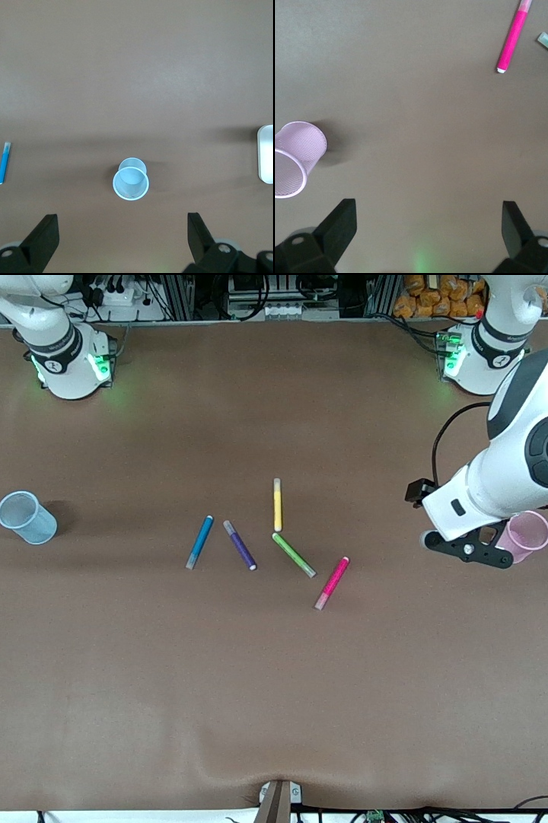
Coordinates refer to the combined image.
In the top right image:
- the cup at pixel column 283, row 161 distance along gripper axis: 10.5 inches
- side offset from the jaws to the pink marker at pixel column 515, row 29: 4.7 inches to the right
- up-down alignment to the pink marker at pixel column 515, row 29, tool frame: 7.3 inches up
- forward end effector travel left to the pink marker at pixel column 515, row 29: 9.4 inches
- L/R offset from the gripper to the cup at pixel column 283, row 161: 10.8 inches to the left
